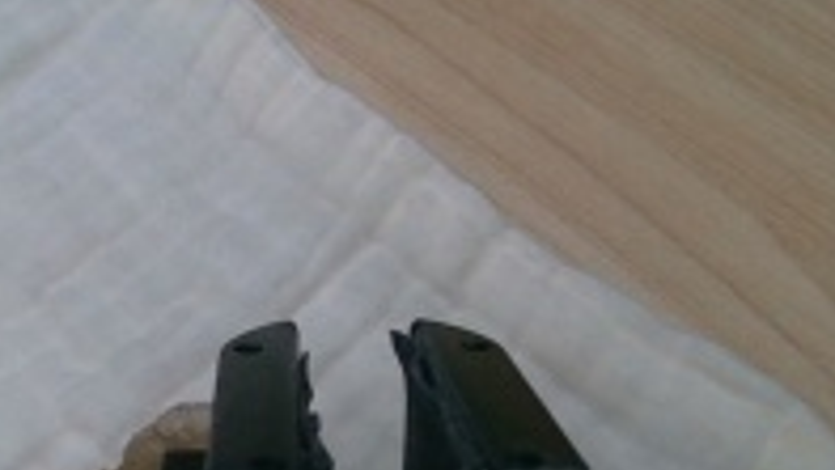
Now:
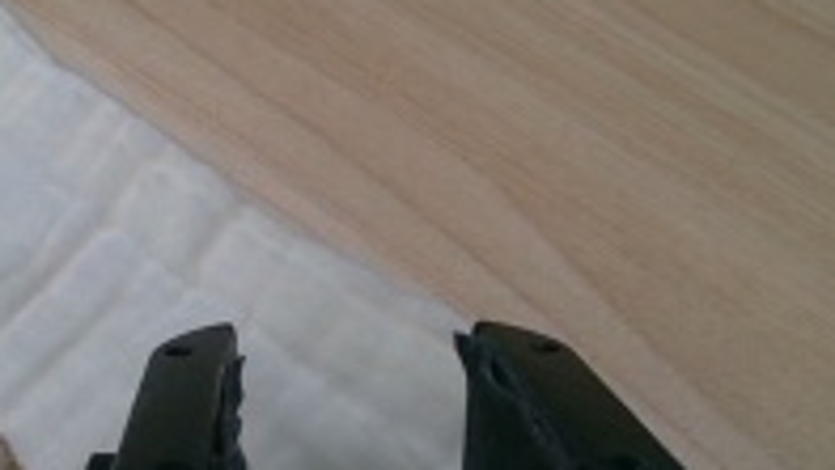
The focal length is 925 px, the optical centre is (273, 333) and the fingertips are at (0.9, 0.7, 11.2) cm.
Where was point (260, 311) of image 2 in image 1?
[527, 336]
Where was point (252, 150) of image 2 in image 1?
[511, 172]
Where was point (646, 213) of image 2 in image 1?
out of view
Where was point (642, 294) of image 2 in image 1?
out of view
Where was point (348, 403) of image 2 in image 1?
[611, 433]
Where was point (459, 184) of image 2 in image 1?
[724, 217]
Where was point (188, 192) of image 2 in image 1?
[454, 213]
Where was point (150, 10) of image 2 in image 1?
[411, 25]
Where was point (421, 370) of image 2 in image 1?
[691, 405]
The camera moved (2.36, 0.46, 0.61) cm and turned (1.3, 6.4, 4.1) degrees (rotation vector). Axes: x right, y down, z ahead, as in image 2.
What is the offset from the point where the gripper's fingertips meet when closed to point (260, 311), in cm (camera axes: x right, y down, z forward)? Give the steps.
Match in image 1: (527, 336)
Lens distortion: small
Without the rotation = (527, 336) rotated by (-1.3, -6.4, -4.1) degrees = (419, 343)
Parallax in x = 419 - 260 = 159 px
Pixels from centre = 419 - 273 = 146 px
Depth = (focal length · move right - pixels from centre · move ahead) / parallax = (925 · 2.36 - 146 · 0.61) / 159 = (2183 - 89.06) / 159 = 2093.94 / 159 = 13.2 cm
Right of the camera = (x - centre x) · depth / focal length = (260 - 273) · 13.2 / 925 = -0.2 cm
Down from the camera = (y - centre y) · depth / focal length = (311 - 333) · 13.2 / 925 = -0.3 cm
From the fingertips = (right, down, depth) - fingertips = (-0.2, -0.3, 13.2) - (0.9, 0.7, 11.2) = (-1.1, -1.0, 2.0) cm
Would the fingertips close on that exact spot? no
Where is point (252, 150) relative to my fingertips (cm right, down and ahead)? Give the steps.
Match in image 1: (511, 172)
Lens distortion: small
Without the rotation = (511, 172) rotated by (-1.3, -6.4, -4.1) degrees = (392, 184)
Parallax in x = 392 - 252 = 140 px
Pixels from centre = 392 - 273 = 119 px
Depth = (focal length · move right - pixels from centre · move ahead) / parallax = (925 · 2.36 - 119 · 0.61) / 140 = (2183 - 72.59) / 140 = 2110.41 / 140 = 15.1 cm
Right of the camera = (x - centre x) · depth / focal length = (252 - 273) · 15.1 / 925 = -0.3 cm
Down from the camera = (y - centre y) · depth / focal length = (150 - 333) · 15.1 / 925 = -3.0 cm
From the fingertips = (right, down, depth) - fingertips = (-0.3, -3.0, 15.1) - (0.9, 0.7, 11.2) = (-1.2, -3.7, 3.9) cm
Would the fingertips close on that exact spot? no
